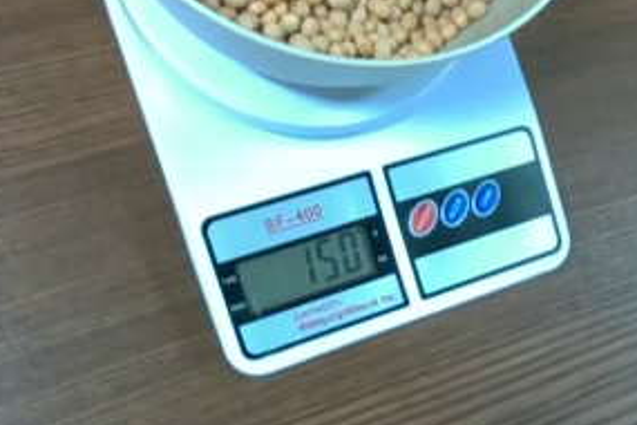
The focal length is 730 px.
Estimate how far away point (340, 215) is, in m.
0.28
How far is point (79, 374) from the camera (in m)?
0.27
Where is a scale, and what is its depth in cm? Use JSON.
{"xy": [365, 202], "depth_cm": 28.6}
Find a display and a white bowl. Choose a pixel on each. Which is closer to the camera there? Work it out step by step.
Display: at (320, 262), depth: about 28.0 cm
White bowl: at (307, 72), depth: about 21.5 cm
Comparison: 21.5 < 28.0
Closer to the camera: white bowl
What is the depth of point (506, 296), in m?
0.32
